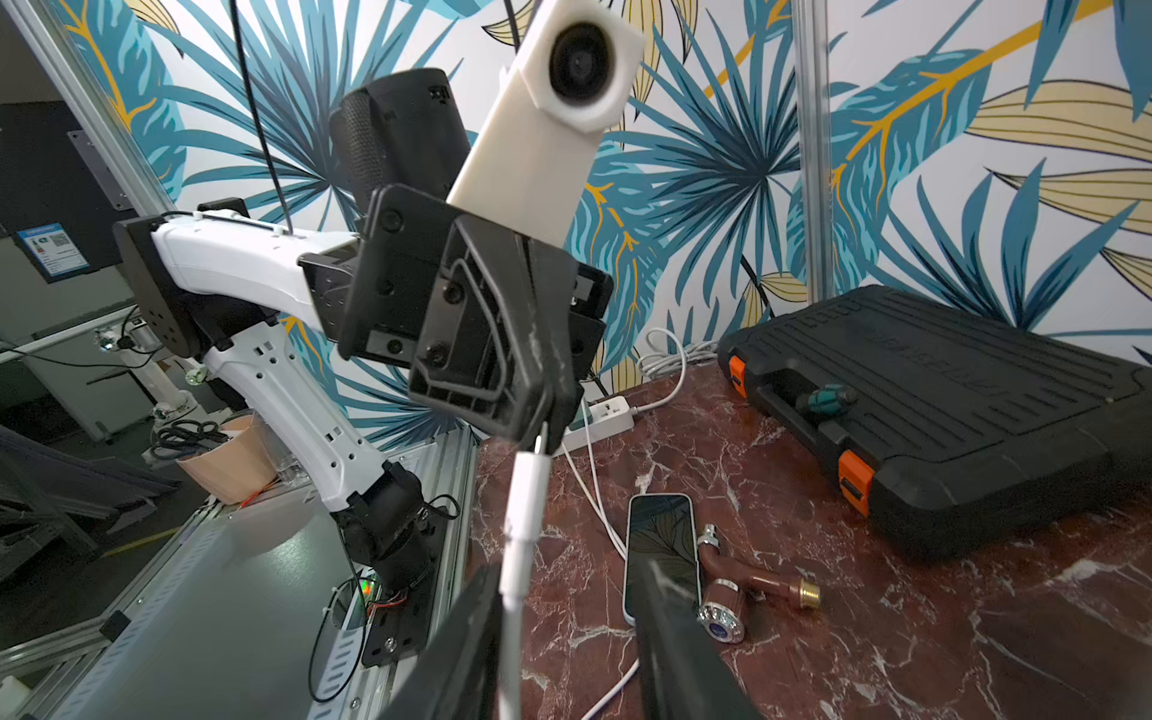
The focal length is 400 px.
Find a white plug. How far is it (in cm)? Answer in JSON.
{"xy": [609, 416], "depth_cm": 64.4}
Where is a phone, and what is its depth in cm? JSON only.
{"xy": [662, 523], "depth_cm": 46.4}
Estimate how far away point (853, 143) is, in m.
0.625
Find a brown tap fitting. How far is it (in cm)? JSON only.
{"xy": [734, 576], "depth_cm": 37.9}
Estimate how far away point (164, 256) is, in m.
0.329
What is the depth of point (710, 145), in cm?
67.0
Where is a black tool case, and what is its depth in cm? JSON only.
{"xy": [993, 433], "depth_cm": 35.8}
